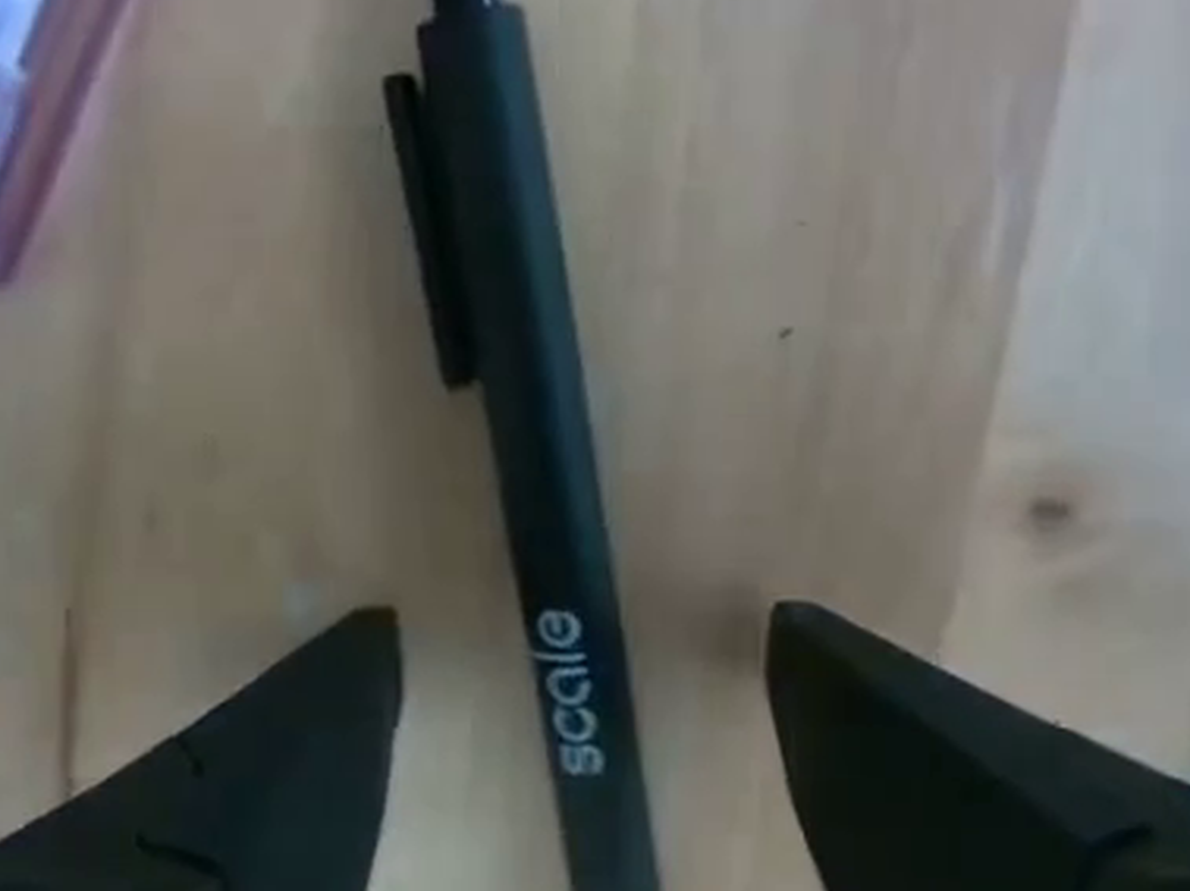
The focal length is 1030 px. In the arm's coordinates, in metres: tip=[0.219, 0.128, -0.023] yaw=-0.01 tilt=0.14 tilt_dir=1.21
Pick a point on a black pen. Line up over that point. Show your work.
Black pen: pixel (541, 462)
Going straight down, the gripper lands at: (604, 665)
Gap right in the image ≈ -0.008 m
Gap up in the image ≈ 0.024 m
Image right, in the arm's axes = (cos(yaw), sin(yaw)) = (cos(-0.01), sin(-0.01)) = (1.000, -0.010)
Image up, in the arm's axes = (-sin(yaw), cos(yaw)) = (0.010, 1.000)
Move = gap right · image right + gap up · image up = -0.008 · (1.000, -0.010) + 0.024 · (0.010, 1.000) = (-0.008, 0.024) m
Target = tip + move = (0.219, 0.128) + (-0.008, 0.024) = (0.211, 0.152) m
Length of the move = √((-0.008)² + 0.024²) = 0.025 m
Lined up to begin with (within 0.02 m)? 0.025 ≥ 0.02, so no
